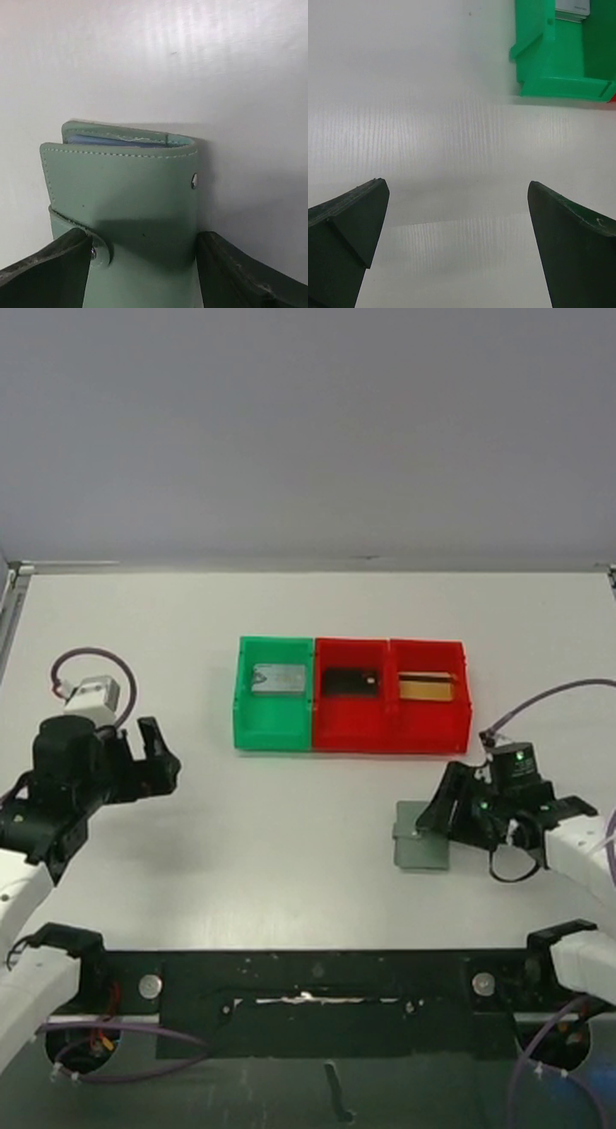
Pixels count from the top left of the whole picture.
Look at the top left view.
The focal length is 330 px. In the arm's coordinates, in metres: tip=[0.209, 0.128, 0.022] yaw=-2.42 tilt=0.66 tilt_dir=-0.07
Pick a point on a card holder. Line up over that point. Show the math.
Card holder: pixel (126, 238)
Where the gripper would land: (142, 235)
Offset right in the picture ≈ -0.004 m
Offset up in the picture ≈ 0.000 m
Picture right, in the arm's axes = (cos(yaw), sin(yaw)) = (cos(-2.42), sin(-2.42)) = (-0.751, -0.661)
Picture up, in the arm's axes = (-sin(yaw), cos(yaw)) = (0.661, -0.751)
Move = offset right * picture right + offset up * picture up = -0.004 * (-0.751, -0.661) + 0.000 * (0.661, -0.751) = (0.003, 0.003) m
Target = tip + move = (0.209, 0.128) + (0.003, 0.003) = (0.212, 0.131) m
Distance to move = sqrt(0.003^2 + 0.003^2) = 0.004 m
Lined up already (within 0.02 m)? 0.004 < 0.02, so yes
